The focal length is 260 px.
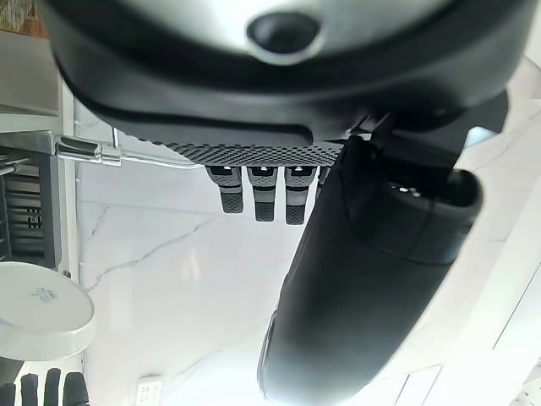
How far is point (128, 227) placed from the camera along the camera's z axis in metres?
0.616

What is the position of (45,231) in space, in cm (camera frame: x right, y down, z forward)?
(-39.5, 3.1, 42.5)

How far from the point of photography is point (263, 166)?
129 mm

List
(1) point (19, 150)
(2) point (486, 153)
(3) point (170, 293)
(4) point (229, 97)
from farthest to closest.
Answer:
(2) point (486, 153)
(3) point (170, 293)
(1) point (19, 150)
(4) point (229, 97)

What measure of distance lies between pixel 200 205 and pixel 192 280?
0.738 ft

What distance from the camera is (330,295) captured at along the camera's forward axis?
0.207 ft

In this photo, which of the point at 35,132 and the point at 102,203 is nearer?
the point at 35,132

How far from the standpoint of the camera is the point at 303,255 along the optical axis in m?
0.068

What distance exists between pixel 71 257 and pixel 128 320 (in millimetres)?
250

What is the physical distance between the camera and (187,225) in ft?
2.218

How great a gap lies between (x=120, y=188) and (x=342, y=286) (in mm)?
650

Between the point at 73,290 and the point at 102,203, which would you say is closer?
the point at 73,290

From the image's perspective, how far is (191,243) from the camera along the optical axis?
696 mm

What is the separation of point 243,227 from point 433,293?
2.309 ft

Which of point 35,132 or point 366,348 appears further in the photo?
point 35,132

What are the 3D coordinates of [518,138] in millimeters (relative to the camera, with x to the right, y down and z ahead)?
(957, -301, 1028)

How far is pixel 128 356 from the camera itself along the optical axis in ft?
2.379

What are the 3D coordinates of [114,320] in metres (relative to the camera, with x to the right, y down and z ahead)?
(-0.441, 0.283, 0.674)

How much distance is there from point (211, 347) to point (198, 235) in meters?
0.409

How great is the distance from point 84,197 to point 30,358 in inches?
14.57

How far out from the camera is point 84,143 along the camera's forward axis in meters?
0.437

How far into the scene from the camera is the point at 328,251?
6.1 centimetres

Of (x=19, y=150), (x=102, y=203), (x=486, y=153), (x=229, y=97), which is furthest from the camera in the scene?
(x=486, y=153)
